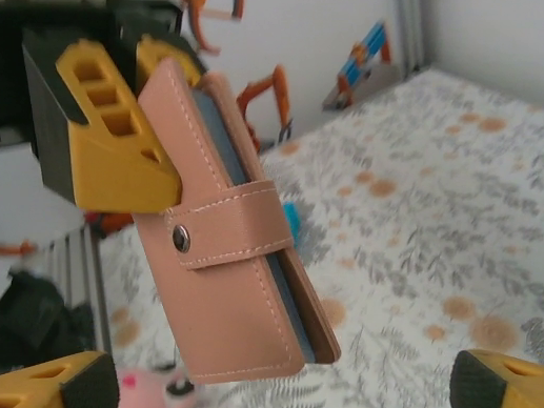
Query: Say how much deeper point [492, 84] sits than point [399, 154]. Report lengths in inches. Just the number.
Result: 5.1
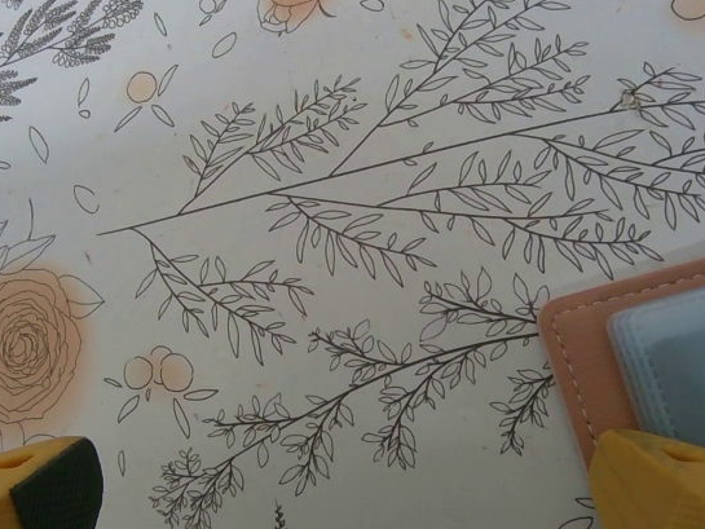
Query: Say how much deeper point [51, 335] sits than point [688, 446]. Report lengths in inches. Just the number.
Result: 1.9
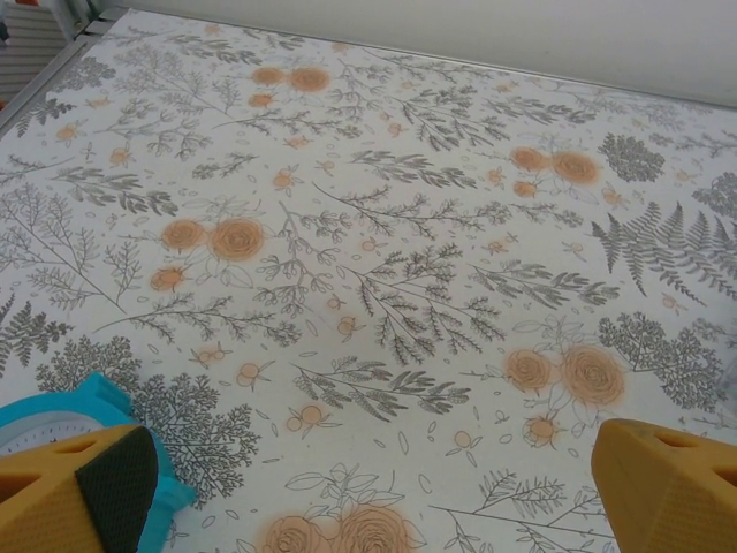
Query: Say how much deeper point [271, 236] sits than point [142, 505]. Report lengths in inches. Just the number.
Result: 9.8
